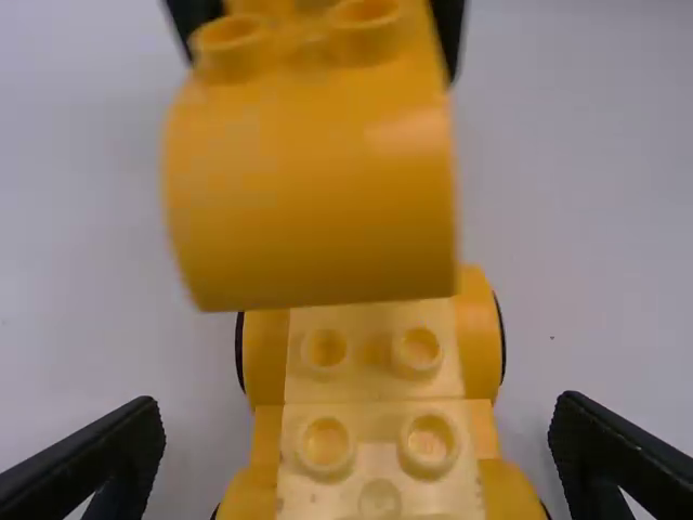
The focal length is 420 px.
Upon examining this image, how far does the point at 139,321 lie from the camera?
128 mm

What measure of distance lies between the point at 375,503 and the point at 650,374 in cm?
9.4

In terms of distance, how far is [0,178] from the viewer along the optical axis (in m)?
0.17

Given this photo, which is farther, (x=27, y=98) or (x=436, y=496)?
(x=27, y=98)

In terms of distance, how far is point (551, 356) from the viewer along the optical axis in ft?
0.39

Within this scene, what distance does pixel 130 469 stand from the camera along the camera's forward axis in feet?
0.27

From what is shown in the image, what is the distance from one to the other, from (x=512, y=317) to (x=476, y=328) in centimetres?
4.7

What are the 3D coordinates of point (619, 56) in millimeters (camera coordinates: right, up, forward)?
(138, 108, 218)

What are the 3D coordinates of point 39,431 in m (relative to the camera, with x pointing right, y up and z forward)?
(-0.082, -0.043, 0.109)

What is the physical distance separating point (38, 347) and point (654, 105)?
0.26m

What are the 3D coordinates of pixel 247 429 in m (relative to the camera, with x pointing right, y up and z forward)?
(-0.028, -0.042, 0.108)

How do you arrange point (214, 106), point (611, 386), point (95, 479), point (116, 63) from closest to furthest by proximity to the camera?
point (214, 106)
point (95, 479)
point (611, 386)
point (116, 63)

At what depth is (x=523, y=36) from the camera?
0.23 metres

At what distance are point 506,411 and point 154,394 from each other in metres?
0.09

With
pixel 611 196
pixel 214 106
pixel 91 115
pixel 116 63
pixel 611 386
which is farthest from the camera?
pixel 116 63

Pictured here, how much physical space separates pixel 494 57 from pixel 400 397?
21.1 cm

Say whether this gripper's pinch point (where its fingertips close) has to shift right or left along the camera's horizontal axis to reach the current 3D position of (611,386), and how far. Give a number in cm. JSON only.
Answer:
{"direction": "right", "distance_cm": 6.8}

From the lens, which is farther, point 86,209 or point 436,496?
point 86,209

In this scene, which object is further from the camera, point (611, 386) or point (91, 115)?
point (91, 115)

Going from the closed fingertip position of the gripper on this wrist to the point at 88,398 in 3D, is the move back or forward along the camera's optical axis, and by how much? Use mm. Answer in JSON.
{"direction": "forward", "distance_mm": 19}

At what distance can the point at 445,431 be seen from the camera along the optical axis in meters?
0.06

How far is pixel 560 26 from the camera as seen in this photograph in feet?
0.79

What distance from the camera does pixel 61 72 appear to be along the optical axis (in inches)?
8.78

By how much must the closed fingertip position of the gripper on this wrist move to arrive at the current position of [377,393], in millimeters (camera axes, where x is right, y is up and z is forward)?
(3, 14, -27)

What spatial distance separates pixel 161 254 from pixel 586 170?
162 millimetres

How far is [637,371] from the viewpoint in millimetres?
115

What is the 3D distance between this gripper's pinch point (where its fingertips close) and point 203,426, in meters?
0.04
